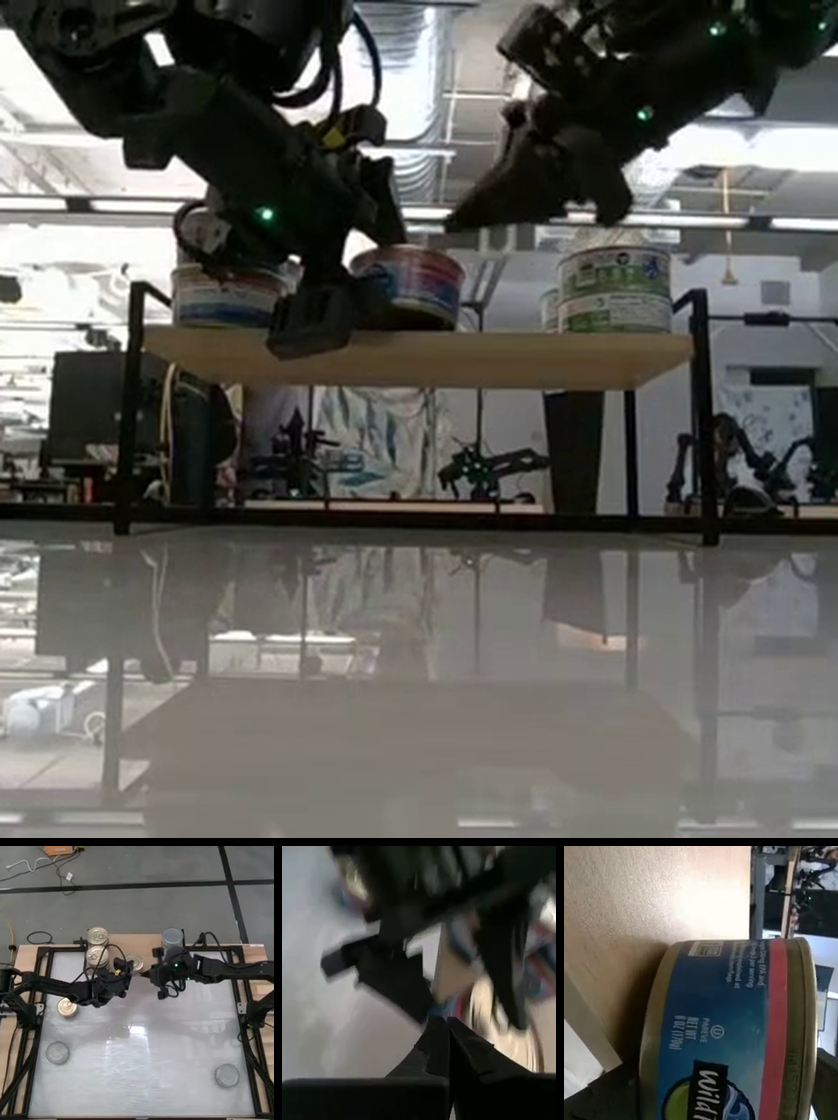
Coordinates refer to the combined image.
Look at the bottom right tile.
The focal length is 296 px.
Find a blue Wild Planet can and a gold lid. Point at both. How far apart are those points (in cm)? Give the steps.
Blue Wild Planet can: pixel (726, 1055), depth ~ 8.0 cm
Gold lid: pixel (808, 1073), depth ~ 7.7 cm
Gap across the image ~ 2.2 cm
Depth gap = 8.0 - 7.7 = 0.3 cm
Straight-line distance = sqrt(gap across the image**2 + depth gap**2) = sqrt(2.2**2 + 0.3**2) = 2.2 cm
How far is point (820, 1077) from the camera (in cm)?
9.1
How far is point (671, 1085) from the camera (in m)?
0.081
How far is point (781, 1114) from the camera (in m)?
0.079
